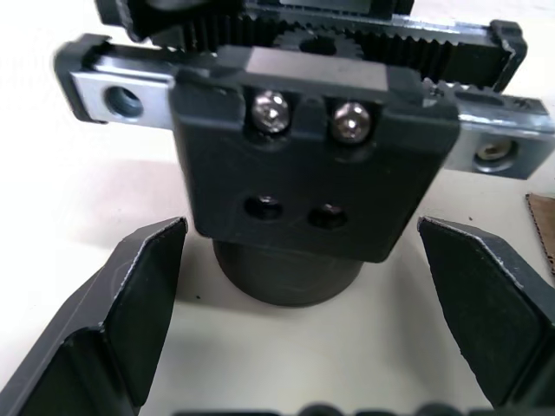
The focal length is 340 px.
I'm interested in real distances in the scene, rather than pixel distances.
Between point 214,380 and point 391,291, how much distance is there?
0.172ft

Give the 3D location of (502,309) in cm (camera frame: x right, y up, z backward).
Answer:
(4.4, -2.0, -6.3)

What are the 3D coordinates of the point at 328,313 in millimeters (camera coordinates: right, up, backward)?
(15, -28, -90)

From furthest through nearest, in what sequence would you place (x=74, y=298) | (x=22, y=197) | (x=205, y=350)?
(x=22, y=197) → (x=205, y=350) → (x=74, y=298)

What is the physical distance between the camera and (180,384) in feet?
0.25

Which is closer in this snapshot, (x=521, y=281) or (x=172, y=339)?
(x=521, y=281)

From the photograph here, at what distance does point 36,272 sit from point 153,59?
68 mm

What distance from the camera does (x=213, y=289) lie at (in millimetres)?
93

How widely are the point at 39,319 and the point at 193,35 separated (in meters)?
0.08

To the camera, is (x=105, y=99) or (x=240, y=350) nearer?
(x=105, y=99)

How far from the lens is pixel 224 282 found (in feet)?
0.31

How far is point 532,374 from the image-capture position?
0.06 m

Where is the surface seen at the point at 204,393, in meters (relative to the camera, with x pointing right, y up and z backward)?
(-0.015, -0.042, -0.076)

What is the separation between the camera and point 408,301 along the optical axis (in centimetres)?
9.3

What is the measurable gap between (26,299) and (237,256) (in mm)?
56

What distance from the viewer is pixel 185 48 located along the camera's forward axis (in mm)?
70

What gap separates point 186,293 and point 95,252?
0.095 feet

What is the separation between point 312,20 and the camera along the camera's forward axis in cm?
6.3

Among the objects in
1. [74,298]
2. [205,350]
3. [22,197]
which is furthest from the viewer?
[22,197]

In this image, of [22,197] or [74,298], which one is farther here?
[22,197]

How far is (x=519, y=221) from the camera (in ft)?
0.36

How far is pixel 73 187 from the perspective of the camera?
0.11 meters
